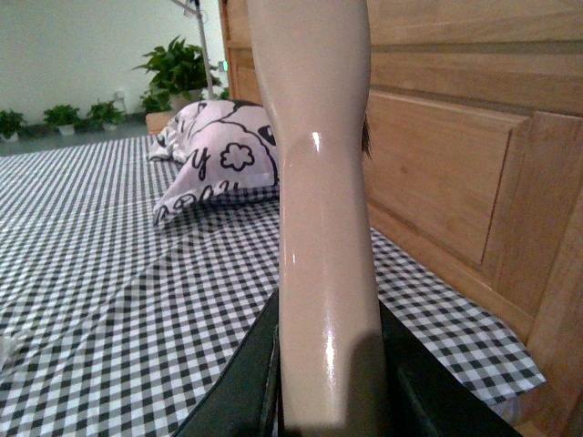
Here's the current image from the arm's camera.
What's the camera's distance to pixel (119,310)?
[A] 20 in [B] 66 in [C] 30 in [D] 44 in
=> A
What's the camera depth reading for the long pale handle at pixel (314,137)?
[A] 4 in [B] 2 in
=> A
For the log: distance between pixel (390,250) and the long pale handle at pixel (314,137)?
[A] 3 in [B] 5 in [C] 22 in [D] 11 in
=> C
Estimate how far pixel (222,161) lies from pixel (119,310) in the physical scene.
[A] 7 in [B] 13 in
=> B
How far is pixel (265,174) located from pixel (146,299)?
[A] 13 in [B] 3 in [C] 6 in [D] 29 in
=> A
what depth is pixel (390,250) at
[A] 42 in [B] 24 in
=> B
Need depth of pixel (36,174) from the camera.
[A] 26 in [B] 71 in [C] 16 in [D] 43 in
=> D
